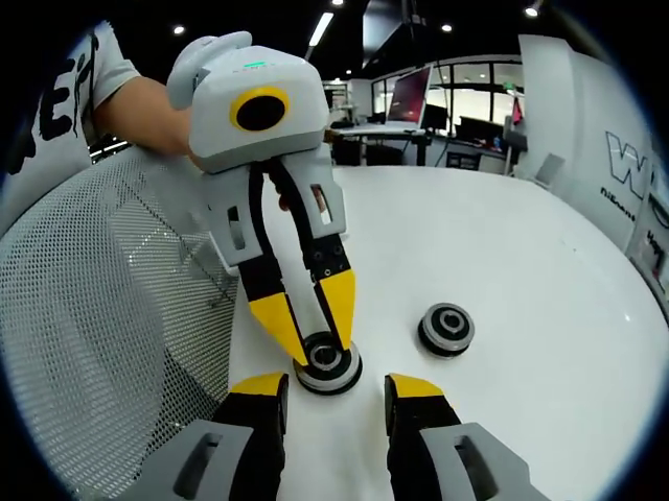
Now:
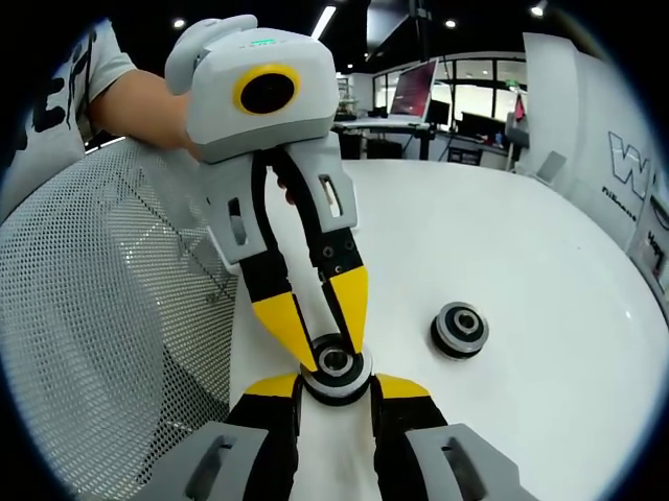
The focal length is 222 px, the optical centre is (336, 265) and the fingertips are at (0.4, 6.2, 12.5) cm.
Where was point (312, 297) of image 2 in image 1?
[305, 298]
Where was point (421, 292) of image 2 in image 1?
[410, 294]
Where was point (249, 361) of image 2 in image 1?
[247, 358]
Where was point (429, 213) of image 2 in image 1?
[421, 218]
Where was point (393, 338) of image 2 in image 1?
[381, 336]
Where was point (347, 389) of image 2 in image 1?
[336, 382]
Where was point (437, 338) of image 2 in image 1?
[423, 337]
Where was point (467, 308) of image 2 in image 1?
[453, 308]
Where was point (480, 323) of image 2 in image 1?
[466, 322]
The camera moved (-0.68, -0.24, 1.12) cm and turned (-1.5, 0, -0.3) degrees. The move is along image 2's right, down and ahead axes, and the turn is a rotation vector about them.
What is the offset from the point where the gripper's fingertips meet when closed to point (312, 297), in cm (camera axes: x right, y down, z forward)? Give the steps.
In image 1: (305, 298)
Lens distortion: small
With the camera's turn undone = (305, 298) rotated by (1.5, 0, 0.3) degrees = (305, 292)
Shift in x = 305 − 312 = -7 px, too small to triangulate
Depth ≈ 18.0 cm
Right of the camera = (x − centre x) × depth ÷ focal length = (312 − 336) × 18.0 ÷ 222 = -1.9 cm
Down from the camera = (y − centre y) × depth ÷ focal length = (297 − 265) × 18.0 ÷ 222 = 2.6 cm
From the fingertips = (right, down, depth) − fingertips = (-1.9, 2.6, 18.0) − (0.4, 6.2, 12.5) = (-2.3, -3.6, 5.5) cm
Is that point where the fingertips would close? no
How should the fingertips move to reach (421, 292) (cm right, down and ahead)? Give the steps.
In image 1: (410, 294)
Lens distortion: too large to triangulate
Depth ≈ 18.1 cm
Right of the camera ≈ 7.3 cm
Down from the camera ≈ 2.3 cm
From the fingertips = (right, down, depth) − fingertips = (7.3, 2.3, 18.1) − (0.4, 6.2, 12.5) = (6.9, -3.9, 5.6) cm
Is that point where the fingertips would close? no
